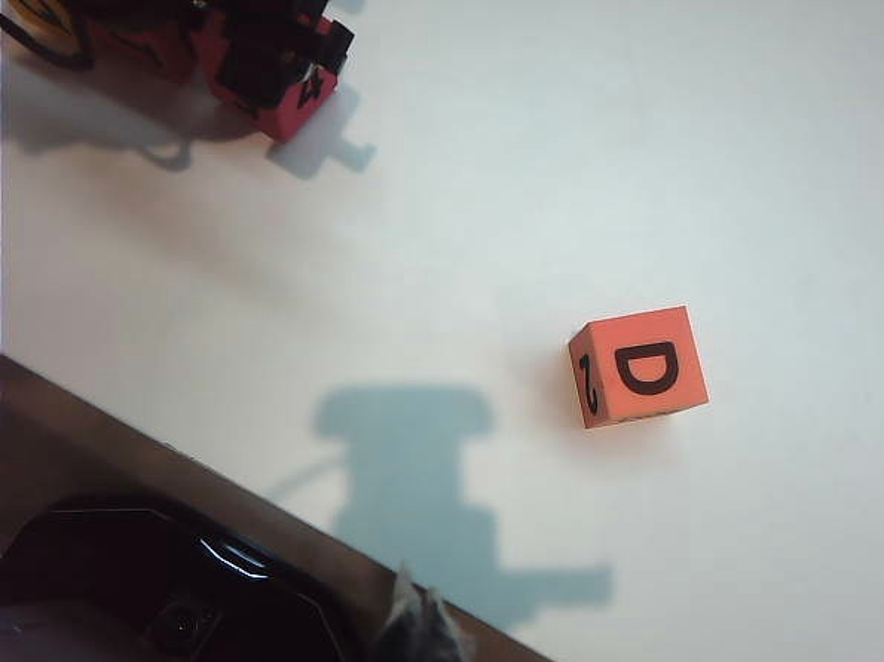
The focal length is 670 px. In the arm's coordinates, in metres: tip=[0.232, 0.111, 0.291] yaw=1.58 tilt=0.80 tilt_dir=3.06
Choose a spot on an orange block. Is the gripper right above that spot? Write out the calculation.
Orange block: pixel (635, 364)
Going straight down, the gripper lands at: (419, 547)
Offset right in the picture ≈ 0.102 m
Offset up in the picture ≈ 0.092 m
Picture right, in the arm's axes = (cos(yaw), sin(yaw)) = (cos(1.58), sin(1.58)) = (-0.009, 1.000)
Picture up, in the arm's axes = (-sin(yaw), cos(yaw)) = (-1.000, -0.009)
Move = offset right × picture right + offset up × picture up = 0.102 × (-0.009, 1.000) + 0.092 × (-1.000, -0.009) = (-0.093, 0.101) m
New position = tip + move = (0.232, 0.111) + (-0.093, 0.101) = (0.139, 0.212) m
Length of the move = √((-0.093)² + 0.101²) = 0.137 m
Lined up (within 0.02 m)? 0.137 ≥ 0.02, so no
